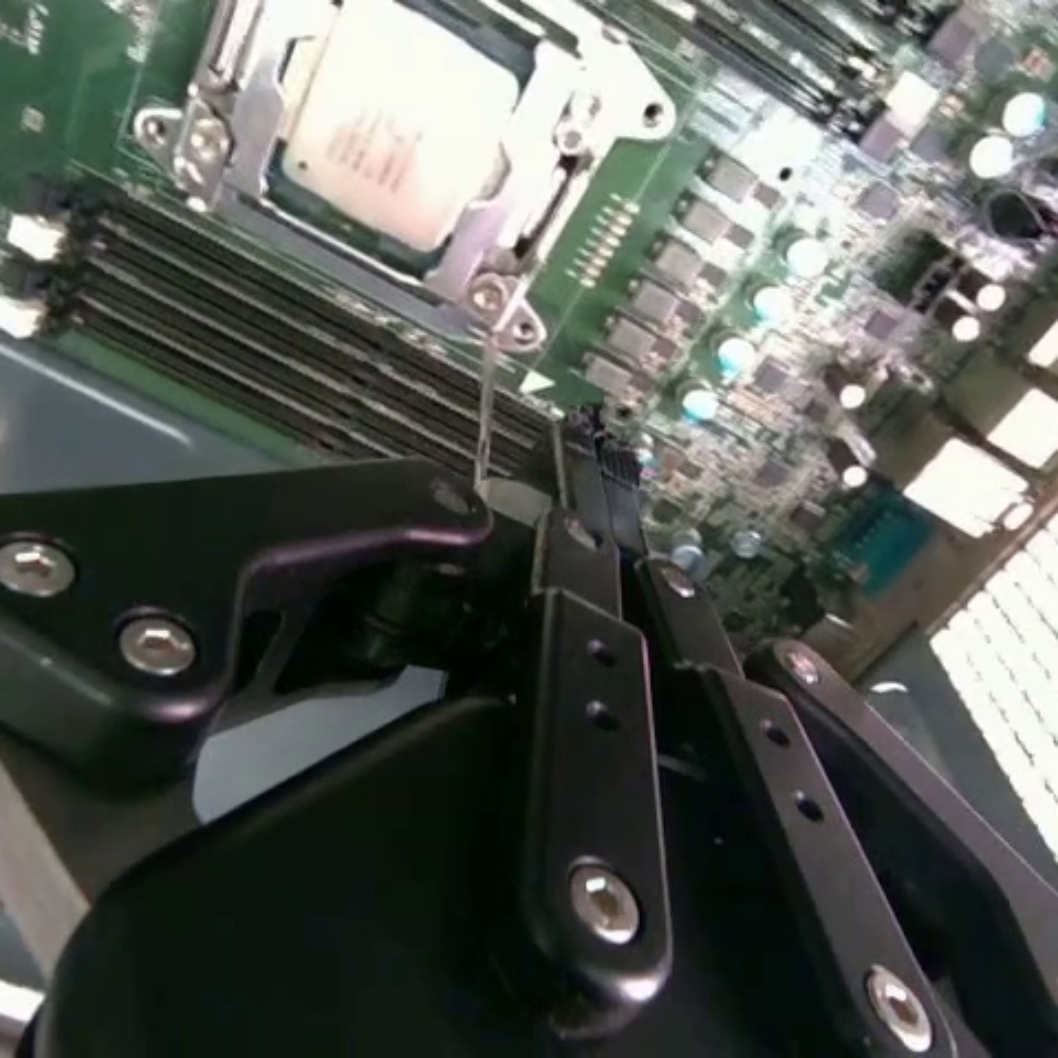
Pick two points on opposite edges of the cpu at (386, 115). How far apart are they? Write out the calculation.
Actual size ≈ 4.0 cm
Edges: (316, 70), (484, 179)
Size in the image = √((484 − 316)² + (179 − 70)²) = 200 px
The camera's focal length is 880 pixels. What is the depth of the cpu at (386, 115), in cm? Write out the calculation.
Depth = focal length × actual size / size in the image = 880 × 4.0 / 200 = 17.6 cm
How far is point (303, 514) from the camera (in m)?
0.094
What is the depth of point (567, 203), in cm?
19.2
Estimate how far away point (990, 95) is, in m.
0.182
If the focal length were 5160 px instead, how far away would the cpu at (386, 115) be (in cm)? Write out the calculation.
Depth = focal length × actual size / size in the image = 5160 × 4.0 / 200 = 103.2 cm
